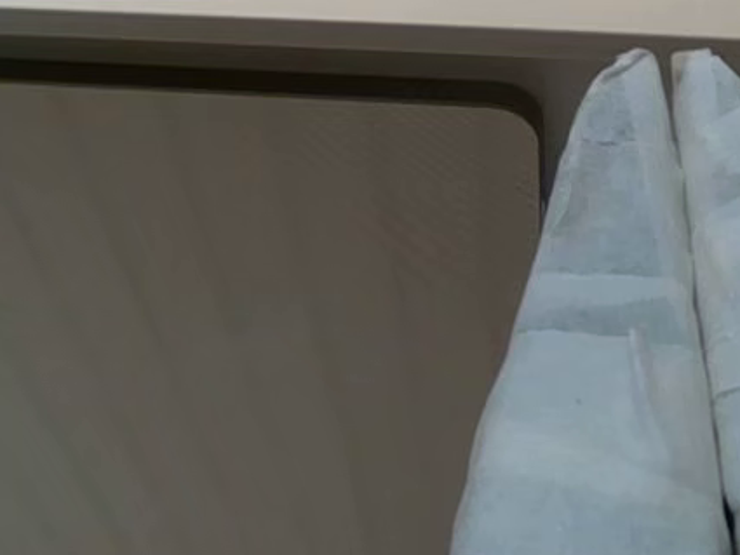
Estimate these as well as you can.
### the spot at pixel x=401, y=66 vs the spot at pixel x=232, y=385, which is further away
The spot at pixel x=232, y=385

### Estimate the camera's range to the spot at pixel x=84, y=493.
Approximately 78 cm

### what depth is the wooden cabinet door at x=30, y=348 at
Approximately 65 cm

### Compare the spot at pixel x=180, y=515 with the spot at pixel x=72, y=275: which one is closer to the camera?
The spot at pixel x=72, y=275

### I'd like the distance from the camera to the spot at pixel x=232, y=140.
Approximately 49 cm

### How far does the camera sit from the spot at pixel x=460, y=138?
Approximately 46 cm

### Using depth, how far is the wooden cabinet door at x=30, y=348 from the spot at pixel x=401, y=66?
Approximately 30 cm

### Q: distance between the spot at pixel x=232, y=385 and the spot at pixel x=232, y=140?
Approximately 19 cm

